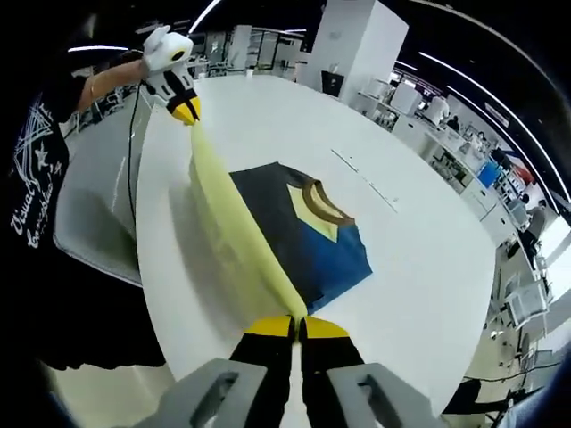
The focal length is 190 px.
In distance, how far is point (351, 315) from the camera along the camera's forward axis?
0.261 metres

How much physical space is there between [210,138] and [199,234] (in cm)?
34.5

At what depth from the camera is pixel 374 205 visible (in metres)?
0.433

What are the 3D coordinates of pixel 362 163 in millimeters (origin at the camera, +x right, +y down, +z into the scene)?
(217, -210, 552)

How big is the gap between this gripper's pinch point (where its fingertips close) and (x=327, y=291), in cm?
15.9

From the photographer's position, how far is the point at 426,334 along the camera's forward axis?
0.252 m

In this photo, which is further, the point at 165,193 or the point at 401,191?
the point at 401,191

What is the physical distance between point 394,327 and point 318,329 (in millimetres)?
253

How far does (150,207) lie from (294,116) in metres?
0.655

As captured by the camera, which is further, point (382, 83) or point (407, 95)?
point (382, 83)

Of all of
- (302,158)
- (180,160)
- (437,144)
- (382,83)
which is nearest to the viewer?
(180,160)

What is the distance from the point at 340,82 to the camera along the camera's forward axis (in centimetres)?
202.0

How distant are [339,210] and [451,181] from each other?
406.0 centimetres

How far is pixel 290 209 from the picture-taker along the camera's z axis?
1.179 feet

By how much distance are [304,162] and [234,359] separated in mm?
477

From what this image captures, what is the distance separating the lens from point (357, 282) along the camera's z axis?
0.296 metres

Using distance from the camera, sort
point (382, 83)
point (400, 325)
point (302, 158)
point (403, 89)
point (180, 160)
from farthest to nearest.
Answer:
point (382, 83), point (403, 89), point (302, 158), point (180, 160), point (400, 325)

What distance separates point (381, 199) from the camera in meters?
0.457

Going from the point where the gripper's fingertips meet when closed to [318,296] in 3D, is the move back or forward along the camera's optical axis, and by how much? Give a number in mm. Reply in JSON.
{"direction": "forward", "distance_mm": 140}

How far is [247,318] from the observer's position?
0.230m

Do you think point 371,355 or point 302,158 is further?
point 302,158

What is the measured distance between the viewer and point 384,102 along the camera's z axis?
1.850 meters

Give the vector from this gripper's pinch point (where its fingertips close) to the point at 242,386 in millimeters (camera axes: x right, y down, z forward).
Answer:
(-29, -3, -84)

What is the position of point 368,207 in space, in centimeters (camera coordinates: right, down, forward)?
(17.3, -5.1, 42.2)

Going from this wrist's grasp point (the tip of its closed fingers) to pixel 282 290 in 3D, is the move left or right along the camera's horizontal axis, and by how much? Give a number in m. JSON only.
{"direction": "left", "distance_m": 0.020}

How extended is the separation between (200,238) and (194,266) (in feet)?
0.167

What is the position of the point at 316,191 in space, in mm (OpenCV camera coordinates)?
(47, -83, 407)
